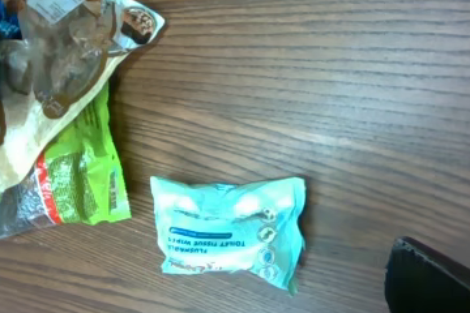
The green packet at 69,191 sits 29.5cm from the gripper's fingertips.
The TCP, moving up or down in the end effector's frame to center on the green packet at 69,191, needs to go 15.2cm down.
